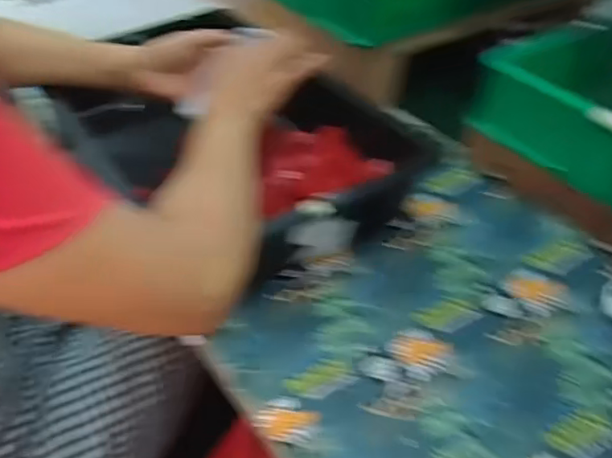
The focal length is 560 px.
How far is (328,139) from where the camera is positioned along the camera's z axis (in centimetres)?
67.7

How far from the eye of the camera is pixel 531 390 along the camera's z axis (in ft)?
1.623

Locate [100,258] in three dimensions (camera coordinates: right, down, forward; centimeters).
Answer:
(-11.9, 1.7, 30.6)

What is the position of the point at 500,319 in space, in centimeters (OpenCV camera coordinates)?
(17.3, 8.6, 55.9)

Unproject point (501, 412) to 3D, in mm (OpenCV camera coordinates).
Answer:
(150, 148, 473)

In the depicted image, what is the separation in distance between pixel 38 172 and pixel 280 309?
0.298 meters

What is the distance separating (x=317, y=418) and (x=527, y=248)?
31.6 centimetres

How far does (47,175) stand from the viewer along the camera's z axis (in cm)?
28.8

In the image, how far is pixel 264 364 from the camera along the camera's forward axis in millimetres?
488

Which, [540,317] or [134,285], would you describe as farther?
[540,317]

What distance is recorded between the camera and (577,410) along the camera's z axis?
1.621 ft

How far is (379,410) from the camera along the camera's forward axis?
0.466 metres

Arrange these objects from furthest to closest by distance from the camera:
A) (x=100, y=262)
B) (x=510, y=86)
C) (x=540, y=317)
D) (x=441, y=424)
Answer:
(x=510, y=86), (x=540, y=317), (x=441, y=424), (x=100, y=262)

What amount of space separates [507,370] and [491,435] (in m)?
0.064

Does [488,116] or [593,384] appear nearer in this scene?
[593,384]

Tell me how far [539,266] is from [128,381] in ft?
1.415

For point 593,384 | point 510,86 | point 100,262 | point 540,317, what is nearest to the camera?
point 100,262

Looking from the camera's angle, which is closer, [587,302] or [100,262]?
[100,262]

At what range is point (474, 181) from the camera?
692mm

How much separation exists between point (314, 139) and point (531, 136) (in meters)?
0.221

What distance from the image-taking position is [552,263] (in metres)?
0.628

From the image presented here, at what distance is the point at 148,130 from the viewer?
73.8 centimetres

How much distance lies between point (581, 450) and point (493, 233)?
10.22 inches
